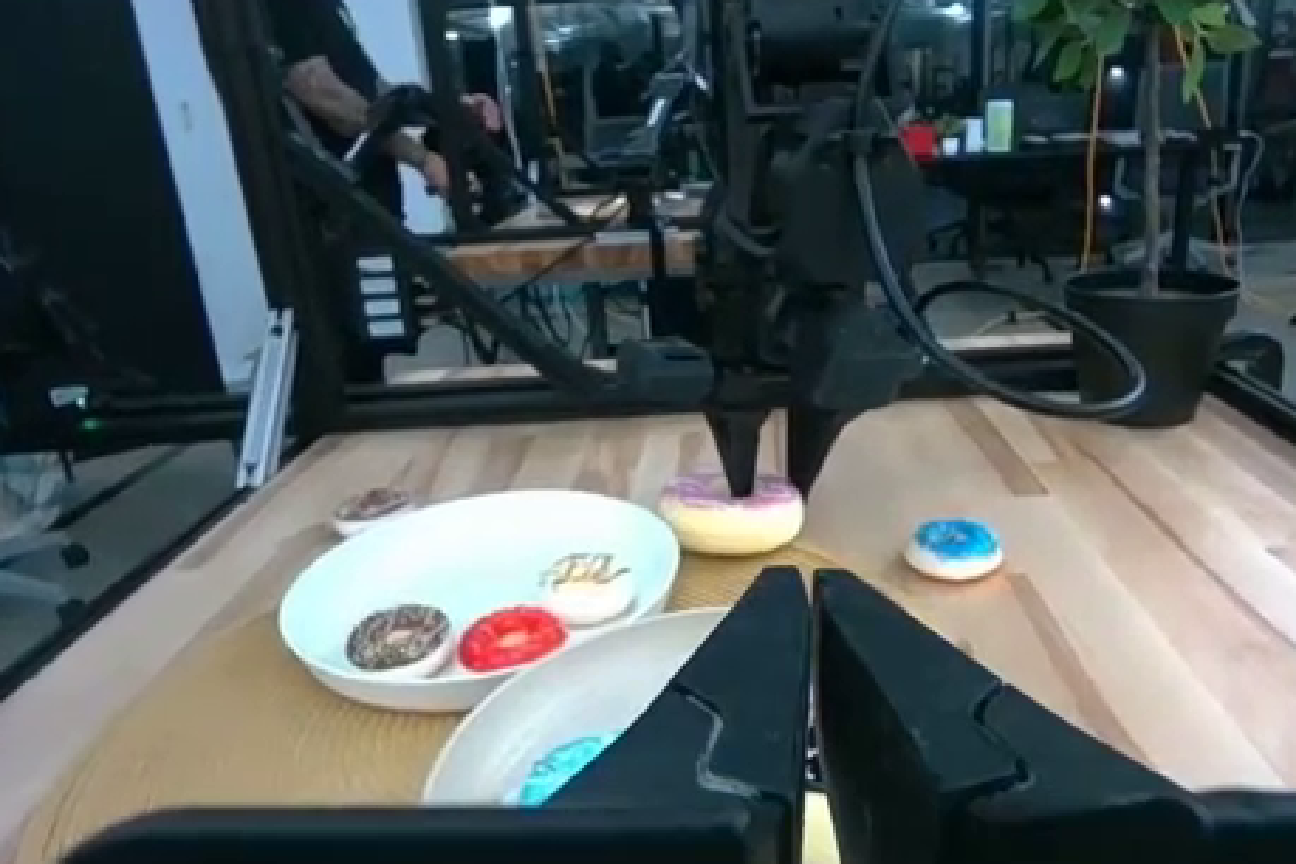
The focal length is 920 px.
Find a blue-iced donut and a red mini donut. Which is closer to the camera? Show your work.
Blue-iced donut: at (955, 552), depth: about 47.7 cm
Red mini donut: at (518, 636), depth: about 40.7 cm
Depths: 40.7 < 47.7
Closer to the camera: red mini donut
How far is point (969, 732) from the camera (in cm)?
6.7
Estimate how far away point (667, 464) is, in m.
0.653
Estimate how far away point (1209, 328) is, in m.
0.633
